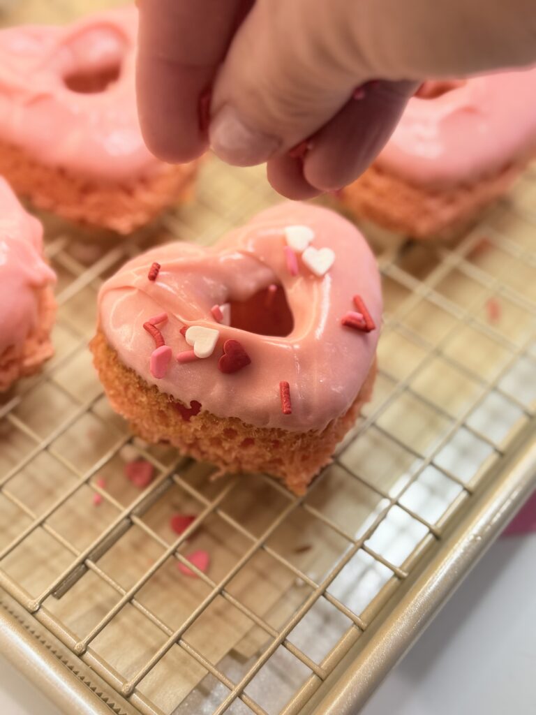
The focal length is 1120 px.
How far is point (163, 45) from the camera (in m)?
0.213
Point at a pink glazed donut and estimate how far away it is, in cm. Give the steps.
Location: (246, 343)
Endpoints: (105, 387), (380, 297)
Size in pixels = √((380 − 105)² + (387 − 297)²) = 289 px
Physical size ≈ 7.2 cm
Depth = focal length × physical size ÷ size in pixels = 1120 × 7.2 ÷ 289 = 27.9 cm
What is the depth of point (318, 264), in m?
0.282
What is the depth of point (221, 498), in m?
0.295
